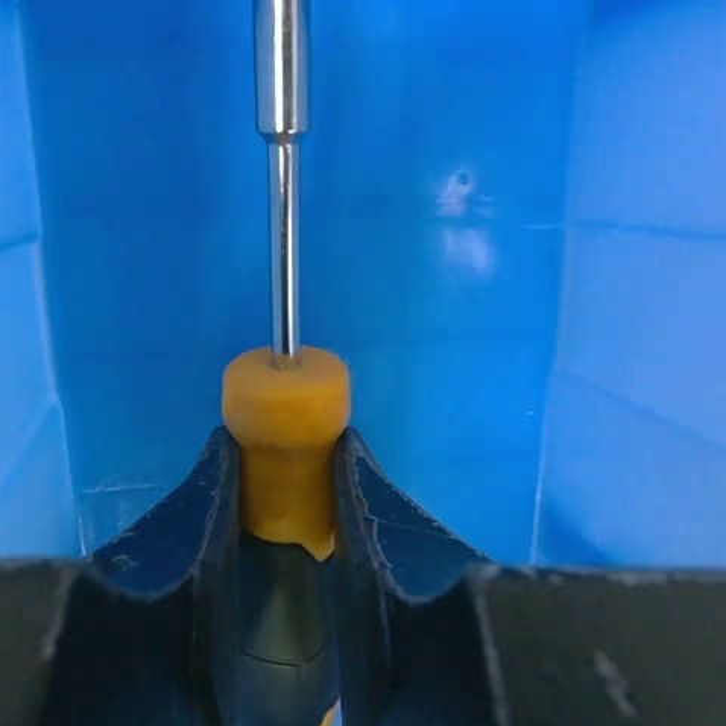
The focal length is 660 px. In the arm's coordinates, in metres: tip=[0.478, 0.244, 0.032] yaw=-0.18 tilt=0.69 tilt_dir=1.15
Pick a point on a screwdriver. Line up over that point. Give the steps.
Screwdriver: at (284, 398)
Where the gripper would land: (291, 440)
Error right in the picture ≈ -0.005 m
Error up in the picture ≈ 0.016 m
Picture right, in the arm's axes = (cos(yaw), sin(yaw)) = (cos(-0.18), sin(-0.18)) = (0.984, -0.179)
Picture up, in the arm's axes = (-sin(yaw), cos(yaw)) = (0.179, 0.984)
Move = error right × picture right + error up × picture up = -0.005 × (0.984, -0.179) + 0.016 × (0.179, 0.984) = (-0.002, 0.017) m
New position = tip + move = (0.478, 0.244) + (-0.002, 0.017) = (0.476, 0.261) m
Length of the move = √((-0.002)² + 0.017²) = 0.017 m
Lined up before moving (within 0.02 m)? 0.017 < 0.02, so yes
